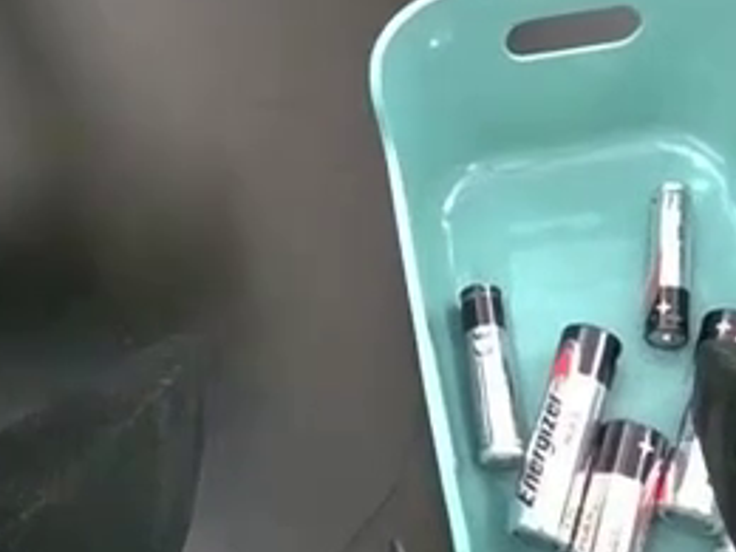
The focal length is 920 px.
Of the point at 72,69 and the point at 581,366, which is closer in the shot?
the point at 581,366

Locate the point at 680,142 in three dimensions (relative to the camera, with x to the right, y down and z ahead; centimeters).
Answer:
(8.5, -3.6, 24.8)

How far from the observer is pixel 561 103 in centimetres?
24.2

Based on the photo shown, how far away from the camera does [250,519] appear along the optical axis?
0.702ft

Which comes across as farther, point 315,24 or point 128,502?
point 315,24

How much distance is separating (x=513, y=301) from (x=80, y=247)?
0.121 m

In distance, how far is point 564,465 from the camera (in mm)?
201

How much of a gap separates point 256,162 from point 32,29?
0.104m

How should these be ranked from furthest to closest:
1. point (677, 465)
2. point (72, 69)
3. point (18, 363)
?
1. point (72, 69)
2. point (18, 363)
3. point (677, 465)

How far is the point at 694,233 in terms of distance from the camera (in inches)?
9.28

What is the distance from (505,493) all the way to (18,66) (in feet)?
0.685

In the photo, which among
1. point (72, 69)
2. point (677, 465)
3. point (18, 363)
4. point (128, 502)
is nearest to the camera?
point (128, 502)

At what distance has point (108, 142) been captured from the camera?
0.278 meters

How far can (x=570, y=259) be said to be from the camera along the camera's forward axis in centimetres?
23.7

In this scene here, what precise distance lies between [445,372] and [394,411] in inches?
0.62

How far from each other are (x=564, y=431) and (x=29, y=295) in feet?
0.482

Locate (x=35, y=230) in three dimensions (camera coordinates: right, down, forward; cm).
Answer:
(-9.6, -1.3, 26.3)

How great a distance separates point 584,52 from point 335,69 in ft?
0.282

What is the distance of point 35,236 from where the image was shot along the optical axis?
26.2 centimetres

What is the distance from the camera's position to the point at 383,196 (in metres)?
0.259

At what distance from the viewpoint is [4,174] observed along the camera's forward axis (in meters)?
0.276

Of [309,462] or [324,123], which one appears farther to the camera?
[324,123]

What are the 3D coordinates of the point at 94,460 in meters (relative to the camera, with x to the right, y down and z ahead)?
(-0.022, 0.015, 0.075)
